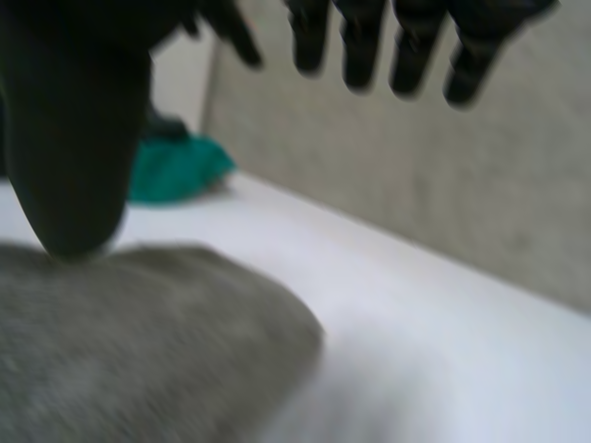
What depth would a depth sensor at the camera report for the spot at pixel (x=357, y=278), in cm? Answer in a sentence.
It's roughly 45.7 cm from the lens.
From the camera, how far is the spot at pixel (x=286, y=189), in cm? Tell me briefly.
Roughly 84.5 cm.
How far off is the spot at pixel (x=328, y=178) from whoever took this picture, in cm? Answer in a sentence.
The camera is 78.0 cm from the spot at pixel (x=328, y=178).
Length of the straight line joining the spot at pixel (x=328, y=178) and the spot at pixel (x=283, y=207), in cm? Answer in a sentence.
It's about 13.9 cm.
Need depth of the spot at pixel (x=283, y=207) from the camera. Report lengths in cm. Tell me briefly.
About 69.9 cm from the camera.
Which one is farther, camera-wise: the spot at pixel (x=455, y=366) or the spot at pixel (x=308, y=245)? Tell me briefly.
The spot at pixel (x=308, y=245).
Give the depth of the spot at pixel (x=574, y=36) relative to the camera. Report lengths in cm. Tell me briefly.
Maybe 51.8 cm.
